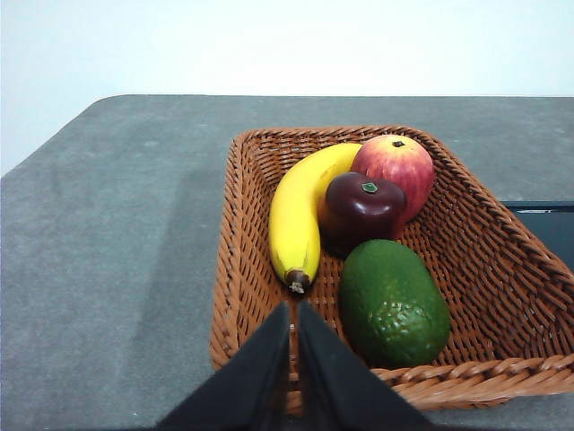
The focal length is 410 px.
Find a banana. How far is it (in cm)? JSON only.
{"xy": [300, 216], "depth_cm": 28.8}
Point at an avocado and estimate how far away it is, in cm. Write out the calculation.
Location: (393, 303)
Edge pixels: (340, 308), (443, 298)
Size in the image = sqrt((443 - 340)^2 + (308 - 298)^2) = 103 px
True size: about 5.7 cm
Depth = focal length * true size / size in the image = 410 * 5.7 / 103 = 22.7 cm
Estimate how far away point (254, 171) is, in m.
0.37
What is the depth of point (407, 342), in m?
0.21
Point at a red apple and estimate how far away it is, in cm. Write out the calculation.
Location: (398, 165)
Edge pixels: (369, 139), (426, 200)
Size in the image = sqrt((426 - 369)^2 + (200 - 139)^2) = 83 px
True size: about 6.9 cm
Depth = focal length * true size / size in the image = 410 * 6.9 / 83 = 34.1 cm
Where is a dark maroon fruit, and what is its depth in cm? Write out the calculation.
Location: (364, 206)
Edge pixels: (319, 206), (401, 229)
Size in the image = sqrt((401 - 319)^2 + (229 - 206)^2) = 85 px
True size: about 6.0 cm
Depth = focal length * true size / size in the image = 410 * 6.0 / 85 = 28.9 cm
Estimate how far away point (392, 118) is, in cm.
61.5
